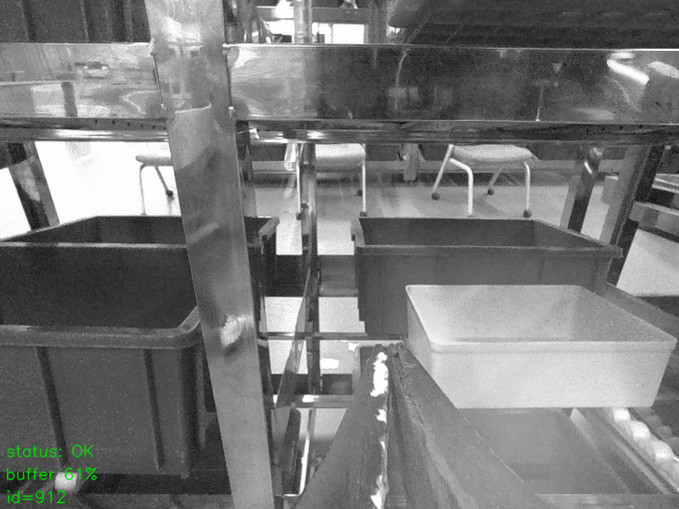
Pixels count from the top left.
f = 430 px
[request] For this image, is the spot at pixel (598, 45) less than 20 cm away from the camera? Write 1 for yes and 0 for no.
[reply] 0
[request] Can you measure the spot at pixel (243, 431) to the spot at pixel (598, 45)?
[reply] The spot at pixel (243, 431) and the spot at pixel (598, 45) sit about 35.3 cm from each other.
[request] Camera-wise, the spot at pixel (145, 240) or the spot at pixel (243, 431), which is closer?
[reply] Weighing the spot at pixel (145, 240) against the spot at pixel (243, 431) for camera distance, the nearer is the spot at pixel (243, 431).
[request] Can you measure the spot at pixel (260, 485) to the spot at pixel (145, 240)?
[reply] The distance separating the spot at pixel (260, 485) and the spot at pixel (145, 240) is roughly 80.4 cm.
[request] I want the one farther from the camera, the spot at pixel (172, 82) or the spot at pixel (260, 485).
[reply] Of the spot at pixel (172, 82) and the spot at pixel (260, 485), the one farther from the camera is the spot at pixel (260, 485).
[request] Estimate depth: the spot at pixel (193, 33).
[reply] Relative to the camera, the spot at pixel (193, 33) sits at a depth of 21.0 cm.
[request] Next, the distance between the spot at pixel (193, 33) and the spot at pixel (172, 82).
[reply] distance from the spot at pixel (193, 33) to the spot at pixel (172, 82) is roughly 2.6 cm
